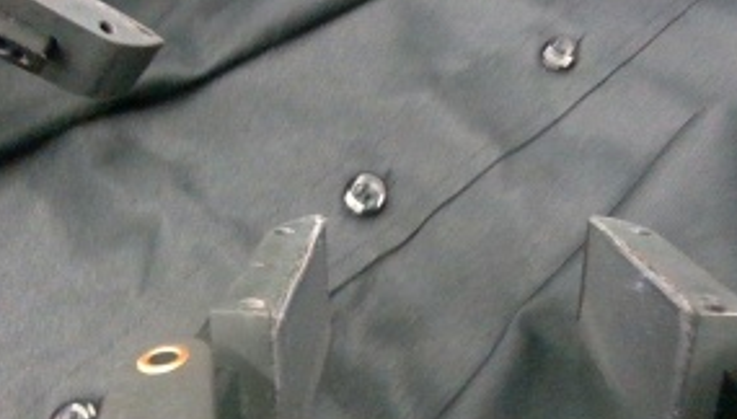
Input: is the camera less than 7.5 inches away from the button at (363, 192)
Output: Yes
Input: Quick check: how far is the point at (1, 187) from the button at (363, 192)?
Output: The distance from the point at (1, 187) to the button at (363, 192) is 3.7 inches.
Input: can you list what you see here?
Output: i can see dark grey fabric, some shiny round button-like pieces, and grey metal gripper parts, one with a brass-coloured ring.
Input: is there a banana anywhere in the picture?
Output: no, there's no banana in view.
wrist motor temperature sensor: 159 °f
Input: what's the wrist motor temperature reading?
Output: the wrist motor temperature reads 159 °f.
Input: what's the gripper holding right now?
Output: nothing, there's just dark fabric below its open jaws.
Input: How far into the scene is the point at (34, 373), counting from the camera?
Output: The camera sees the point at (34, 373) at a depth of 4.7 inches.
